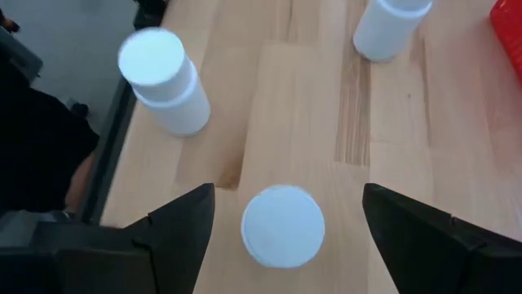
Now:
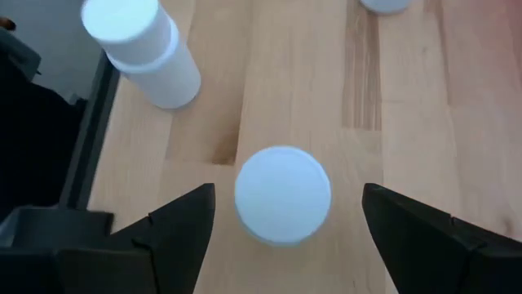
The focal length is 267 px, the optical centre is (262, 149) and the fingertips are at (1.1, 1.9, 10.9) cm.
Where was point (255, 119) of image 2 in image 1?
[258, 149]
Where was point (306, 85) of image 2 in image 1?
[304, 121]
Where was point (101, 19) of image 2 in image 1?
[135, 64]
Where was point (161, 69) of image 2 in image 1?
[179, 105]
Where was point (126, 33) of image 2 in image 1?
[155, 78]
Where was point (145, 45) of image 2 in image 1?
[170, 87]
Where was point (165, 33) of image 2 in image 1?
[187, 78]
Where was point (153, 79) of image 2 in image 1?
[172, 113]
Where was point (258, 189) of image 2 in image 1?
[266, 222]
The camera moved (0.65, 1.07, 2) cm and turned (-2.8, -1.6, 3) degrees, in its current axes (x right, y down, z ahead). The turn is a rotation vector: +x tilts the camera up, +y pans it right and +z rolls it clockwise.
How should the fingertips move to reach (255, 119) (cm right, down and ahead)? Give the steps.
In image 1: (258, 149)
Lens distortion: small
With the camera's turn undone = (258, 149) rotated by (2.8, 1.6, -3) degrees = (265, 136)
Parallax in y = 136 - 119 = 17 px
Pixels from centre = 136 - 149 = -13 px
Depth = (focal length × move down - pixels from centre × move ahead) / parallax = (267 × 1.07 - (-13) × 2) / 17 = (285.69 - (-26)) / 17 = 311.69 / 17 = 18.3 cm
Right of the camera = (x - centre x) × depth / focal length = (255 - 262) × 18.3 / 267 = -0.5 cm
Down from the camera = (y - centre y) × depth / focal length = (119 - 149) × 18.3 / 267 = -2.1 cm
Offset = (right, down, depth) - fingertips = (-0.5, -2.1, 18.3) - (1.1, 1.9, 10.9) = (-1.6, -4.0, 7.4) cm
Between the fingers? no
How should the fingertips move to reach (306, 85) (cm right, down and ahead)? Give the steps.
In image 1: (304, 121)
Lens distortion: small
With the camera's turn undone = (304, 121) rotated by (2.8, 1.6, -3) degrees = (310, 105)
Parallax in y = 105 - 85 = 20 px
Pixels from centre = 105 - 149 = -44 px
Depth = (focal length × move down - pixels from centre × move ahead) / parallax = (267 × 1.07 - (-44) × 2) / 20 = (285.69 - (-88)) / 20 = 373.69 / 20 = 18.7 cm
Right of the camera = (x - centre x) × depth / focal length = (306 - 262) × 18.7 / 267 = 3.1 cm
Down from the camera = (y - centre y) × depth / focal length = (85 - 149) × 18.7 / 267 = -4.5 cm
Offset = (right, down, depth) - fingertips = (3.1, -4.5, 18.7) - (1.1, 1.9, 10.9) = (2.0, -6.4, 7.8) cm
Between the fingers? no
